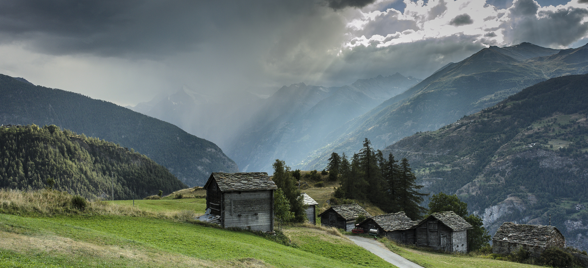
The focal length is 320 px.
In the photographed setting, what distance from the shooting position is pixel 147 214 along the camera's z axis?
102 ft

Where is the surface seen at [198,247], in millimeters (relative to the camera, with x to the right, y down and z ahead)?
(-6336, 7636, 21760)

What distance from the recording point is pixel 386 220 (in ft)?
177

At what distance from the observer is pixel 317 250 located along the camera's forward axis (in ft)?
103

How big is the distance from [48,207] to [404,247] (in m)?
44.8

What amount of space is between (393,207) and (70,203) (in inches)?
2639

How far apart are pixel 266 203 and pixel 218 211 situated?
527 centimetres

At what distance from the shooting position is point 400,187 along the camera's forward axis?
78.2m

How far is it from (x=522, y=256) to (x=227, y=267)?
46.1 m

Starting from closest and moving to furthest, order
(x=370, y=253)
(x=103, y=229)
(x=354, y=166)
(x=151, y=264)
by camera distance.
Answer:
(x=151, y=264)
(x=103, y=229)
(x=370, y=253)
(x=354, y=166)

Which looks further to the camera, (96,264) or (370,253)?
(370,253)

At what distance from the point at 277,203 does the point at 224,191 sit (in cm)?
773

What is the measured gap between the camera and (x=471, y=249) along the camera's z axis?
5992 centimetres

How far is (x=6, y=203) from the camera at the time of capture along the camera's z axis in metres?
22.9

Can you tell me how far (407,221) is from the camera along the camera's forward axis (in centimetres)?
5651

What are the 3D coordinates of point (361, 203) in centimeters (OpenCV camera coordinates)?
(1629, 1676, 7564)

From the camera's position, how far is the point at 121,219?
1072 inches

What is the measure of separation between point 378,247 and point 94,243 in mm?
32462

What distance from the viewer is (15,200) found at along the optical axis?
2373cm

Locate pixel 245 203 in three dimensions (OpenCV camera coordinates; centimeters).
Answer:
(-517, 762, 3471)

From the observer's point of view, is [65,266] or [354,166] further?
[354,166]

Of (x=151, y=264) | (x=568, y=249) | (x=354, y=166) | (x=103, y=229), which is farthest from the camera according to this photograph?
(x=354, y=166)
